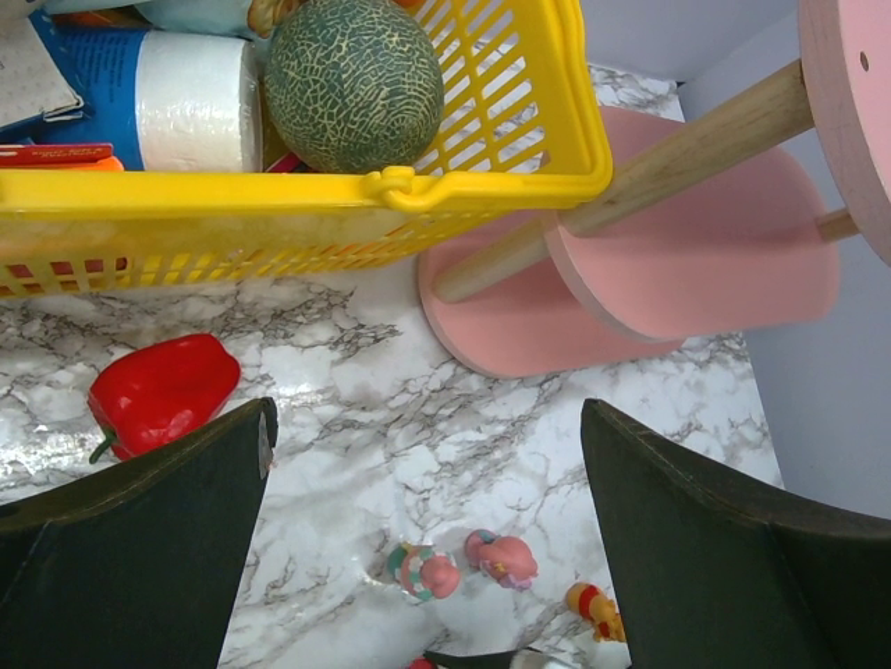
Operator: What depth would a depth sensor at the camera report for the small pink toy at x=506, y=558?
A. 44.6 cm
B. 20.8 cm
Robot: A
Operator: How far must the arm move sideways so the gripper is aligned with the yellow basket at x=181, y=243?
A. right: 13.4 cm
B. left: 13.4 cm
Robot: B
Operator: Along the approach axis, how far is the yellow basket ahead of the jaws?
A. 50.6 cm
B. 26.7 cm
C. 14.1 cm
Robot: C
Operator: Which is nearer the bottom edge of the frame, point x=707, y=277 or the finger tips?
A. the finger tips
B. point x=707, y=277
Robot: A
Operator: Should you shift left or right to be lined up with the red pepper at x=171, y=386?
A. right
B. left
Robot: B
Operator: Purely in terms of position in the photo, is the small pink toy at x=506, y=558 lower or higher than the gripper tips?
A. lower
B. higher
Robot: A
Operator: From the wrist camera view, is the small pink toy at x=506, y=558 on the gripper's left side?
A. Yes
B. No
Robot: B
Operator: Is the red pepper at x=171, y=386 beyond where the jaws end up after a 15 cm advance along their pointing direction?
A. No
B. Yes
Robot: A
